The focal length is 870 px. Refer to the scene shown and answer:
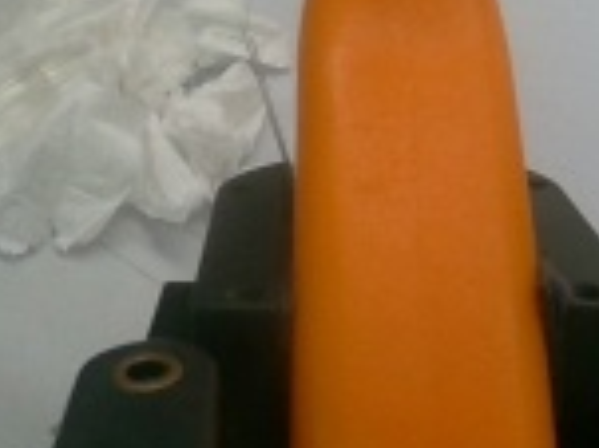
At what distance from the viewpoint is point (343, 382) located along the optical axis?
0.075 metres

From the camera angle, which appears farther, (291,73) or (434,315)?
(291,73)

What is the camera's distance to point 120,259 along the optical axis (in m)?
0.249

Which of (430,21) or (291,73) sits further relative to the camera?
(291,73)

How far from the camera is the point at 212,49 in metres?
0.293

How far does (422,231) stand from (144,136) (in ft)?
0.602

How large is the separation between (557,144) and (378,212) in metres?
0.211

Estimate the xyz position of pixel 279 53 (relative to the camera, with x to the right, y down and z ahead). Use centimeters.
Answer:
(-0.7, -6.0, 30.2)

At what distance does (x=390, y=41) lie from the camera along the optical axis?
9.1cm

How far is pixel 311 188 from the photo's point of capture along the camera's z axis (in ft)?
0.280

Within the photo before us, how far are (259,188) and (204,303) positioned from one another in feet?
0.088

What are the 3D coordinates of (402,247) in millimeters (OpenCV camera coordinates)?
(10, 2, 80)

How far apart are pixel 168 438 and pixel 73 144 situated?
0.637 feet

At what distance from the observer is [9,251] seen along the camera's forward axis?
0.250 m

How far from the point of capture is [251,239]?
89 mm

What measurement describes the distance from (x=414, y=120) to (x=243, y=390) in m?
0.031

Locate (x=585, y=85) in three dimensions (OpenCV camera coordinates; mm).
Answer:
(100, -49, 298)

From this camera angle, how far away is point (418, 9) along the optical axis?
0.092 metres

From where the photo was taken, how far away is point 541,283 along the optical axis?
0.266 ft
